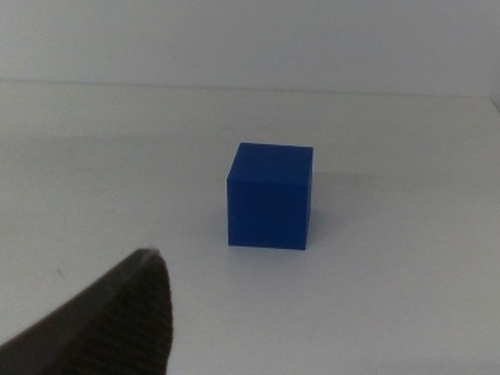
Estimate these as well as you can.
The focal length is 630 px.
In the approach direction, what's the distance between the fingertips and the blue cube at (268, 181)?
25.5 cm more.
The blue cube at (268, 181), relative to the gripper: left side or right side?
For the blue cube at (268, 181), it's left.
